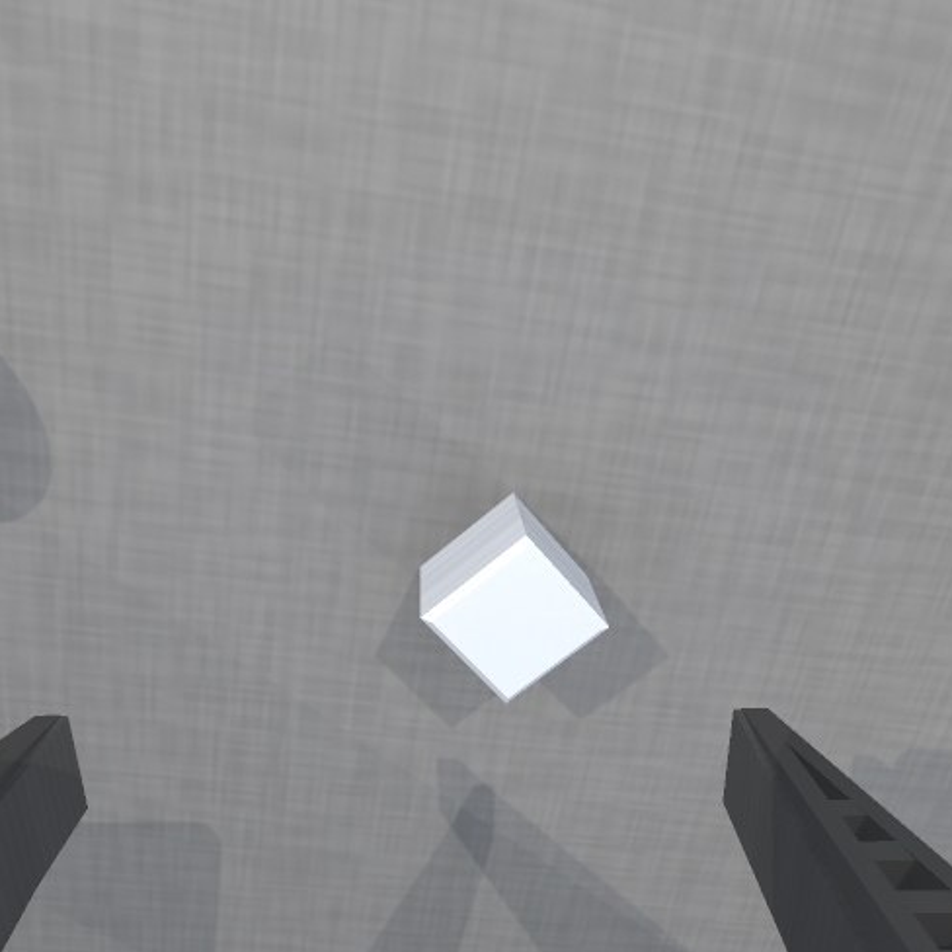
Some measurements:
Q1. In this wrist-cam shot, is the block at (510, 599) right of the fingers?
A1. yes

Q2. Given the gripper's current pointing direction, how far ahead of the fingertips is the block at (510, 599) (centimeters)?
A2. roughly 4.5 centimeters

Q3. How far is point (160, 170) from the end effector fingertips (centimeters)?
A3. roughly 11.1 centimeters

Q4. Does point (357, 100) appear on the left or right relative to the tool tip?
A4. left

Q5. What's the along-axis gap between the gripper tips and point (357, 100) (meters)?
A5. roughly 0.068 meters

